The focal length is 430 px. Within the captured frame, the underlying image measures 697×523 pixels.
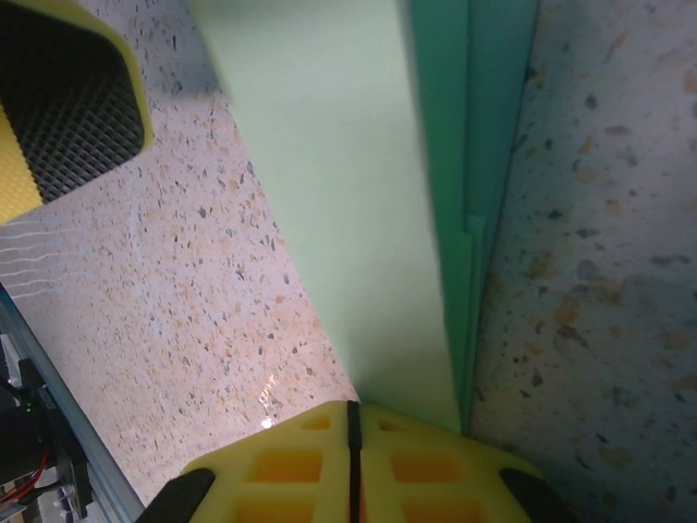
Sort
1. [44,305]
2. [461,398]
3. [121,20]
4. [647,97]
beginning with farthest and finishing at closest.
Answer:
1. [44,305]
2. [121,20]
3. [461,398]
4. [647,97]

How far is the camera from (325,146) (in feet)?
0.21

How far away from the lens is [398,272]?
67 millimetres

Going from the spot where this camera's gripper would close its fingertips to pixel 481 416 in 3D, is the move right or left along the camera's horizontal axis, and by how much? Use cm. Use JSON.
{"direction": "right", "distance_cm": 2.1}

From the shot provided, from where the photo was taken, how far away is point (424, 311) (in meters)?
0.07

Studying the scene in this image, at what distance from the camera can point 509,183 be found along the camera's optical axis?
62mm

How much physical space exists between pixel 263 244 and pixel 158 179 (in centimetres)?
6.2

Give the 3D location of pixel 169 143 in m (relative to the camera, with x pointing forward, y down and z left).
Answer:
(0.134, -0.039, 0.057)

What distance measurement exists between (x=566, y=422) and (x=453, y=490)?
0.02 metres

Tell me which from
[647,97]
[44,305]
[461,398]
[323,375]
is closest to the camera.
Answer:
[647,97]

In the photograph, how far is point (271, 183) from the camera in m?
0.08

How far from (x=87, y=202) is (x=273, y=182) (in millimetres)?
176

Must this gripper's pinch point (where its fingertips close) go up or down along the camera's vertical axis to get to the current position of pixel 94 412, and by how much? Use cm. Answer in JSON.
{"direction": "down", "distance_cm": 6.6}

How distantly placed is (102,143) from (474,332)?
64 millimetres

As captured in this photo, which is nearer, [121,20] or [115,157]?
[115,157]

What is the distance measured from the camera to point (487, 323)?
0.226 feet

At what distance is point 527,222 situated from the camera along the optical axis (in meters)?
0.06

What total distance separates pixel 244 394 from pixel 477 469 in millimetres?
87

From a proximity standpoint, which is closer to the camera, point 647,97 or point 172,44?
point 647,97

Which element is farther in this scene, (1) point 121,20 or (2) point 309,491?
(1) point 121,20

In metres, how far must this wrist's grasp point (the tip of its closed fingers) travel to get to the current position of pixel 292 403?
0.03

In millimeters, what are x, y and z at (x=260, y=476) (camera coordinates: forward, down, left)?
(67, 33, 14)

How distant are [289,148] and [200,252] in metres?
0.08

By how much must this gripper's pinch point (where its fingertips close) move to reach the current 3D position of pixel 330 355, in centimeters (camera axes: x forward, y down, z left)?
(0.6, -1.4, 0.6)

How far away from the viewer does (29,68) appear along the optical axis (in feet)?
0.19

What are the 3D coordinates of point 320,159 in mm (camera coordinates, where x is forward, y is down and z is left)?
(66, -16, 5)

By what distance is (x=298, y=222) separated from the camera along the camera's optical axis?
0.254 feet
